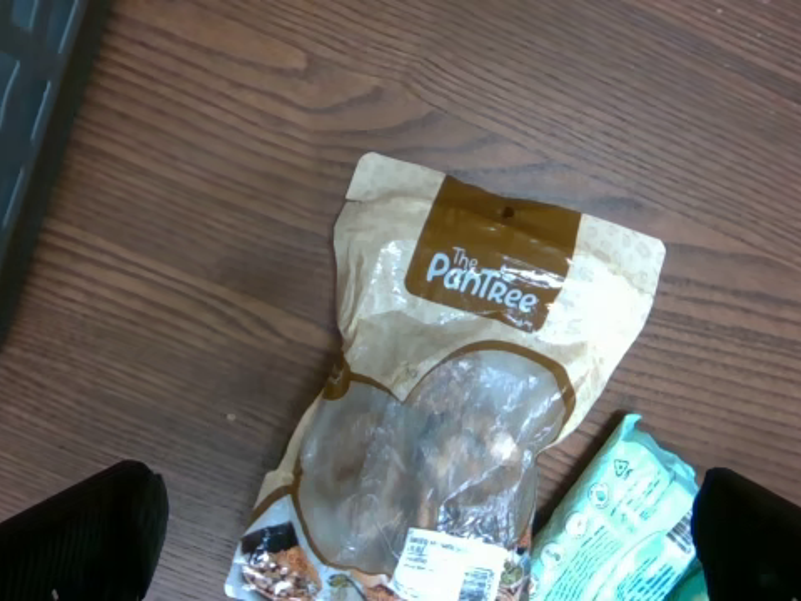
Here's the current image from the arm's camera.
In this image, is the snack pouch seen at (496, 286) less than 0.07 m from the tips of the fingers?
[A] Yes
[B] No
B
How much should the hand move in the plane normal to the approach direction to point right at the white barcode label seen at (448, 568)?
[A] right by 0.012 m, down by 0.147 m
[B] right by 0.012 m, up by 0.147 m
A
Along the viewing direction, how far away is the white barcode label seen at (448, 568)?
[A] 0.248 m
[B] 0.142 m
[C] 0.765 m
[D] 0.436 m
A
